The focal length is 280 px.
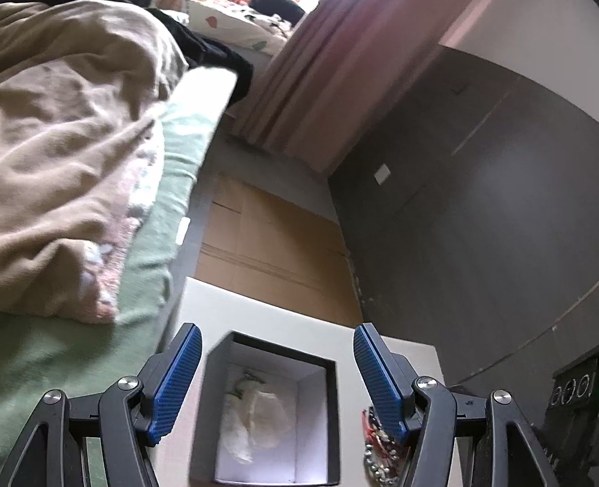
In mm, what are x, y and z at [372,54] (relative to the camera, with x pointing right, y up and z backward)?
(391, 957, -1155)

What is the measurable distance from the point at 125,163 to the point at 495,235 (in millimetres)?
929

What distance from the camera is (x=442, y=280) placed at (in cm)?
83.9

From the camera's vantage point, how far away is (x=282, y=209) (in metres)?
1.282

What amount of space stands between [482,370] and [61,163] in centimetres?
94.6

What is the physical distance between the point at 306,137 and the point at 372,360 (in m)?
1.529

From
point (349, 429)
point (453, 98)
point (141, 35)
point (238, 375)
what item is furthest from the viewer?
point (453, 98)

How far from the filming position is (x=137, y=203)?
27.5cm

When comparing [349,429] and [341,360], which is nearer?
[349,429]

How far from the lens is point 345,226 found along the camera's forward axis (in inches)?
56.36

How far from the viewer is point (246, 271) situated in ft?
3.022

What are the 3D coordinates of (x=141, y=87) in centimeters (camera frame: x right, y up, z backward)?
(-23.5, 24.4, -33.2)

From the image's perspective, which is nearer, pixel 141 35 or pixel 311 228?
pixel 141 35

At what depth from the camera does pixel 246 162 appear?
1.378m

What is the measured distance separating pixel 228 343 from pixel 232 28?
1504 millimetres

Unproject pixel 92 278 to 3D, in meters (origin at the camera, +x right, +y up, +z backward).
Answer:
(-0.161, -0.026, -0.174)

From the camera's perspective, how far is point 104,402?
0.055m

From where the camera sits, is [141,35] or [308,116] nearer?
[141,35]

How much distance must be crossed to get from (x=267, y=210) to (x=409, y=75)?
1.067m

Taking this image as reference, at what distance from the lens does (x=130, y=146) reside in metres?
0.301

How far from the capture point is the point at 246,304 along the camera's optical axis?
289 millimetres

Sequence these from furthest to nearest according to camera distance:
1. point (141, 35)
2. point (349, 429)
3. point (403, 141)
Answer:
1. point (403, 141)
2. point (141, 35)
3. point (349, 429)

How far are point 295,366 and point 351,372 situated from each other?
0.382 ft
